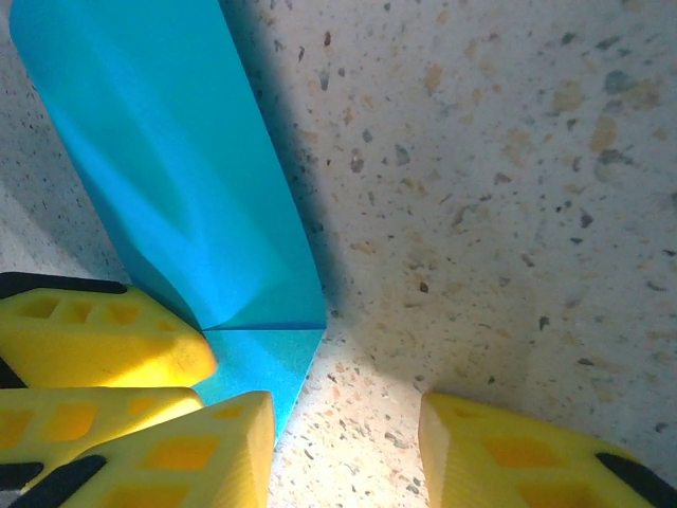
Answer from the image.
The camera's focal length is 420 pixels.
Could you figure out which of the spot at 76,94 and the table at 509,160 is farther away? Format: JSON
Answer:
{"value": "spot at 76,94"}
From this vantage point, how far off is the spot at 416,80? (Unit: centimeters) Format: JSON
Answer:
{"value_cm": 6.8}
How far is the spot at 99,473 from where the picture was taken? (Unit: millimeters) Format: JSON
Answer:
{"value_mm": 60}
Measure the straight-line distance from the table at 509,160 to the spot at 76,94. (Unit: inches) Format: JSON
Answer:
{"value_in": 5.0}
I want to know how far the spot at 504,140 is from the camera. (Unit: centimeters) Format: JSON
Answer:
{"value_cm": 6.4}
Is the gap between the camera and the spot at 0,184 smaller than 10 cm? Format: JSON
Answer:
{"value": false}
